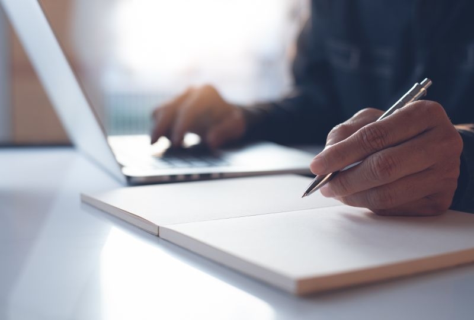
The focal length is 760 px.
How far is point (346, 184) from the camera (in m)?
0.491
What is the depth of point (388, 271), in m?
0.399
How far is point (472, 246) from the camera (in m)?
0.428
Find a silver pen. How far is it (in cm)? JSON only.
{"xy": [398, 105], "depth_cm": 52.8}
